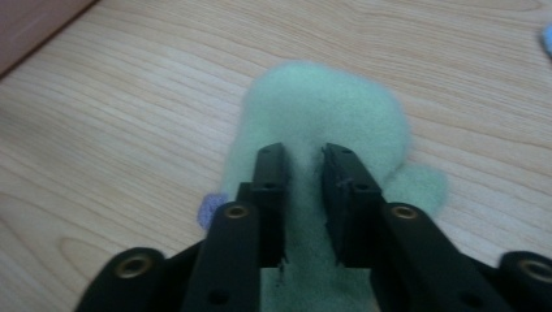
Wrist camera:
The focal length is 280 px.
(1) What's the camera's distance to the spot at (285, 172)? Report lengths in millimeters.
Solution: I'd estimate 85 millimeters.
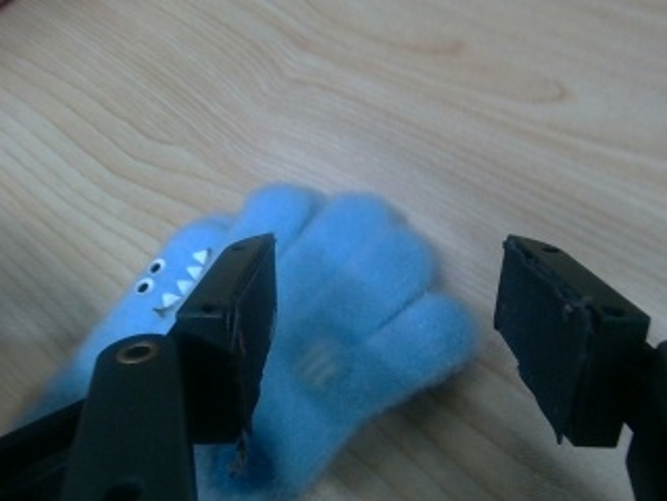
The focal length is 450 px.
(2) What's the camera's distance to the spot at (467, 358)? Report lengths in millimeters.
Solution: I'd estimate 121 millimeters.
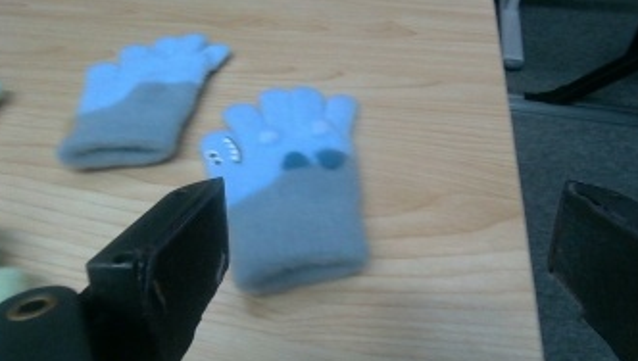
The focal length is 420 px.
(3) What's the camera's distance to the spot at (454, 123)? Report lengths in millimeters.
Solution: I'd estimate 242 millimeters.
